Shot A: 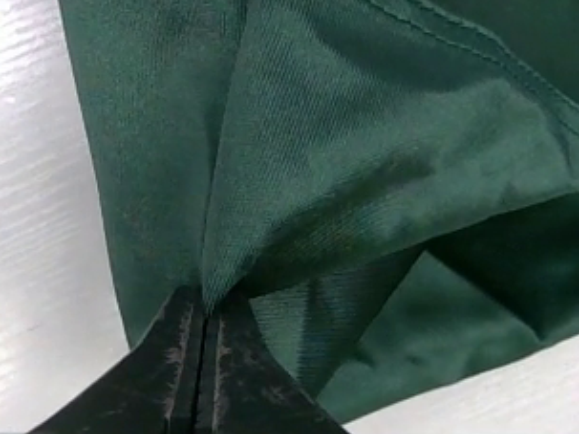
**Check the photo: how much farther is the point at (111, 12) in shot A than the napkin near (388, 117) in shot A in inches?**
1.1 inches.

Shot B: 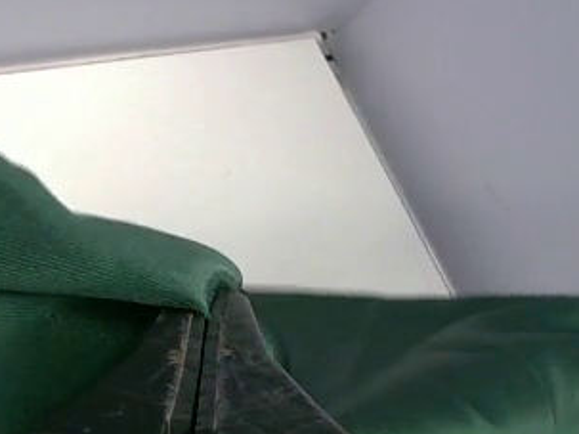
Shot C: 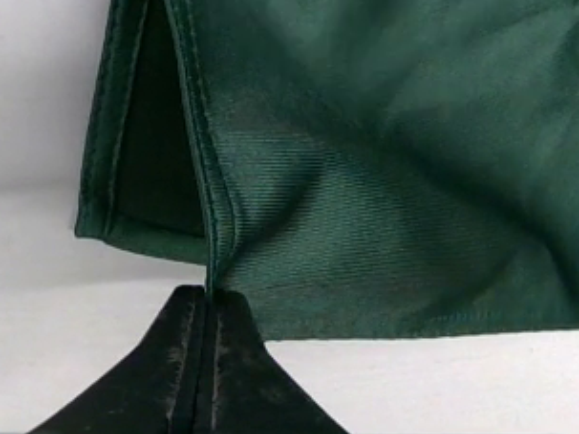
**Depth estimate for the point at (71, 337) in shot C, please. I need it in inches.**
7.3 inches.

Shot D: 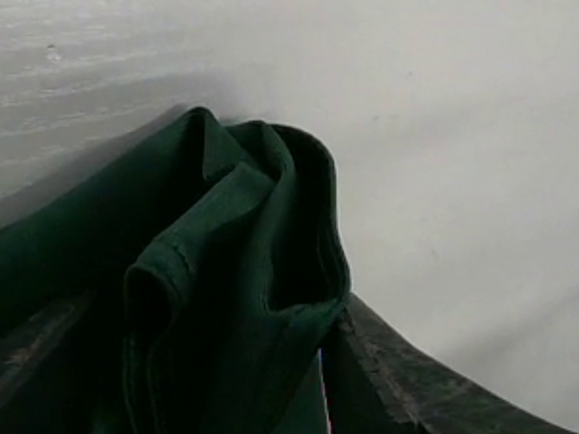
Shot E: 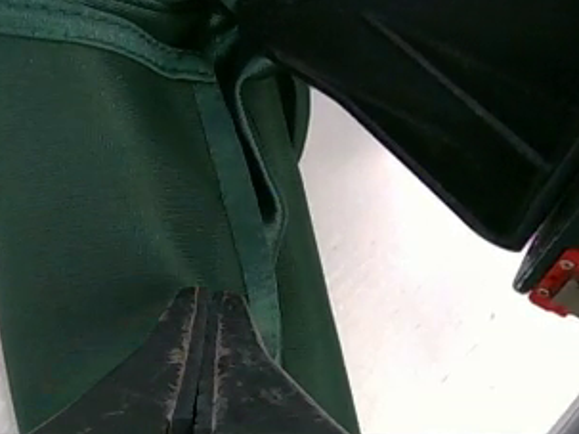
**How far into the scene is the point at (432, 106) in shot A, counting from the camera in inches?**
6.7 inches.

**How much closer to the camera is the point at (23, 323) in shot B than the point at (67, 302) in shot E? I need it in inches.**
1.2 inches.

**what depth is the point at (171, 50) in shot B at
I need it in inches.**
28.7 inches.

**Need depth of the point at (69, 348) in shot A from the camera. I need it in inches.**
9.3 inches.

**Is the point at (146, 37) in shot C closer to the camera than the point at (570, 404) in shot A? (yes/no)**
Yes.

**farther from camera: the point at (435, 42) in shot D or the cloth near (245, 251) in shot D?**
The point at (435, 42) in shot D.

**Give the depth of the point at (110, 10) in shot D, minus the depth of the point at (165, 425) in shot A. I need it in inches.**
2.6 inches.

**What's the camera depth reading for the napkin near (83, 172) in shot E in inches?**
6.2 inches.

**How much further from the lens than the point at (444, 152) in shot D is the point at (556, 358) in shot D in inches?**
3.5 inches.

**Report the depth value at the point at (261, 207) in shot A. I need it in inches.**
5.9 inches.

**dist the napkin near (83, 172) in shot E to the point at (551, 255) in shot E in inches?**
3.7 inches.

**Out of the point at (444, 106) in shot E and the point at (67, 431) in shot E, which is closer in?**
The point at (67, 431) in shot E.

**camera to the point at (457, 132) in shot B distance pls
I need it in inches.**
33.6 inches.

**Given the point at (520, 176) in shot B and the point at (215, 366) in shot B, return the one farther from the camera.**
The point at (520, 176) in shot B.

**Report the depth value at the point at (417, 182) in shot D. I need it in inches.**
8.8 inches.

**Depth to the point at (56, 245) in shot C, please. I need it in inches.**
6.7 inches.

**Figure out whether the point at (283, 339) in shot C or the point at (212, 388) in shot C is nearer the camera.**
The point at (212, 388) in shot C.

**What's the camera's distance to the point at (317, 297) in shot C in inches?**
8.0 inches.

